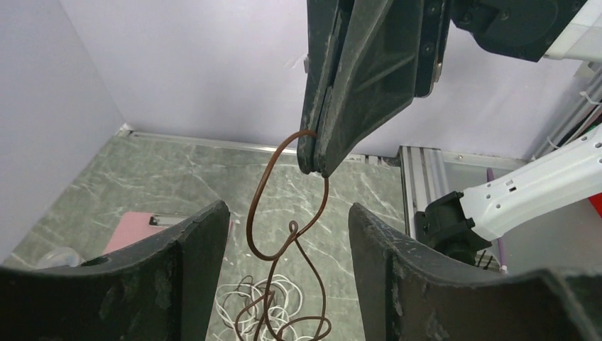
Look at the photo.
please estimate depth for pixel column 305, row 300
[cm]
49.0 cm

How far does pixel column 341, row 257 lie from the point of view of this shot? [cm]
54.1 cm

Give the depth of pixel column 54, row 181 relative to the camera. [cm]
61.9 cm

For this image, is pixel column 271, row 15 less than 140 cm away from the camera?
Yep

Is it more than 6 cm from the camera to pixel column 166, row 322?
Yep

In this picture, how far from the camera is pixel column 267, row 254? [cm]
54.5 cm

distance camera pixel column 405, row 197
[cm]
63.4 cm

